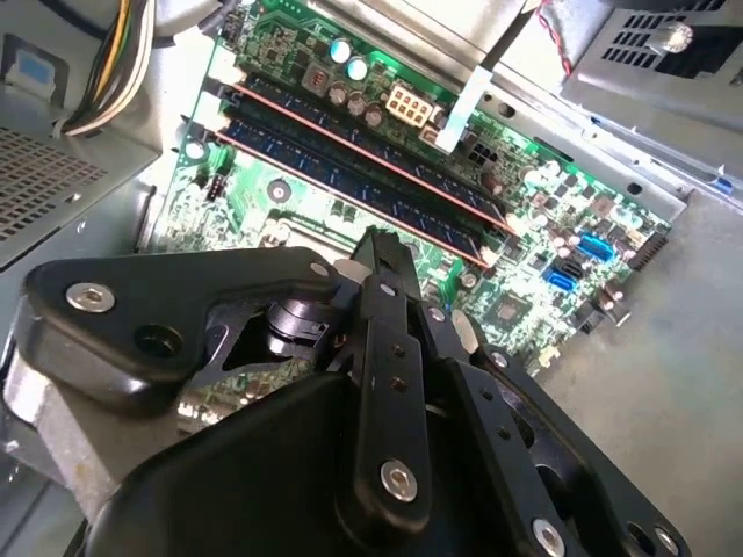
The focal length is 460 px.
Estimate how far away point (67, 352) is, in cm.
6.2
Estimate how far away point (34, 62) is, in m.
0.206
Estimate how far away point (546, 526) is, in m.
0.066
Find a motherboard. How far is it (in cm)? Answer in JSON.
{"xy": [308, 150], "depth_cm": 21.0}
